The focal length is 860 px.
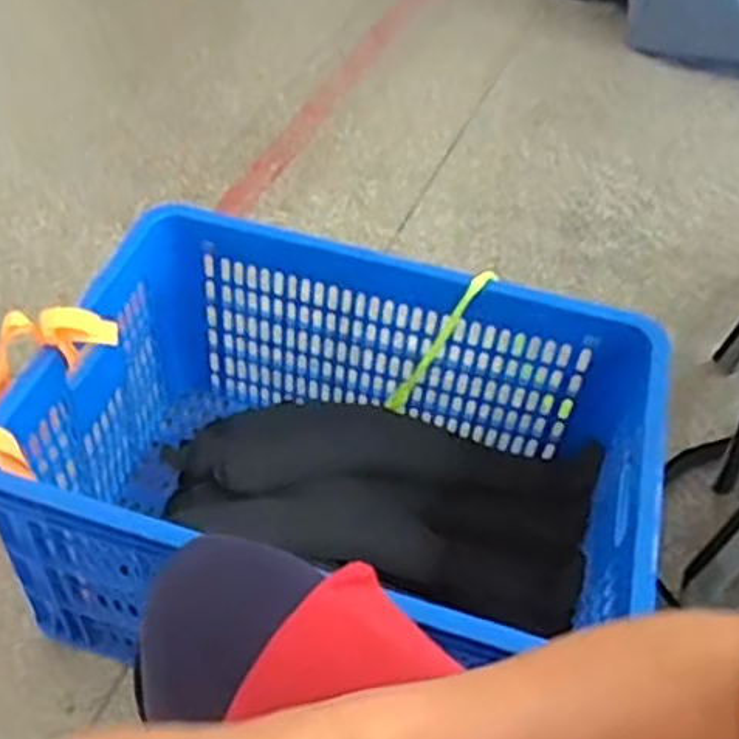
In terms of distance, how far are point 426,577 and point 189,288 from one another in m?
0.445

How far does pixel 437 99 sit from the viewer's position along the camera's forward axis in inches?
66.87

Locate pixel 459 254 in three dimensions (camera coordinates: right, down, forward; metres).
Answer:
(0.143, -0.183, 1.394)

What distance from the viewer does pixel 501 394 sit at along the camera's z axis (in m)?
1.033

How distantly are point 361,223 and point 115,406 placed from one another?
0.614 meters

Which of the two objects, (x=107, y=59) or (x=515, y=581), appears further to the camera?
(x=107, y=59)

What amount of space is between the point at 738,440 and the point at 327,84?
1055mm

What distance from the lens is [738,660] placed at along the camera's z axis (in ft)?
1.230

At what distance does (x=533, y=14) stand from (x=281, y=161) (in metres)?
0.784

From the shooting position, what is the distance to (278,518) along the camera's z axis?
929mm

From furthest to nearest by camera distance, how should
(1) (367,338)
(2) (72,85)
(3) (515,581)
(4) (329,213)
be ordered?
(2) (72,85), (4) (329,213), (1) (367,338), (3) (515,581)

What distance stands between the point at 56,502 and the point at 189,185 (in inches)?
35.06

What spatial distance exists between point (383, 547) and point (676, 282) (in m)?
0.769

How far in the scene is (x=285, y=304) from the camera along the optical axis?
40.49 inches

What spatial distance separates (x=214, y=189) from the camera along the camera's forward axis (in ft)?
4.882

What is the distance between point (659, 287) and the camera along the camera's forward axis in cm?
141.9

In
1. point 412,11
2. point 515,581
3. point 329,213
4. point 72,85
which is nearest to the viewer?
point 515,581

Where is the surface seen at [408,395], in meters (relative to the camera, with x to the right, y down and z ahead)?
(0.047, 0.033, 1.071)

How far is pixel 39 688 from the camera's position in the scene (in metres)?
0.885

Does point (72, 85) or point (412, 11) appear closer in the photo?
point (72, 85)

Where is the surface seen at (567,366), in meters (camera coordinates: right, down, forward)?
(0.220, -0.003, 0.976)

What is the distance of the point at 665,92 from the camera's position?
1780 millimetres

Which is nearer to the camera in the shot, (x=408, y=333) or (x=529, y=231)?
(x=408, y=333)
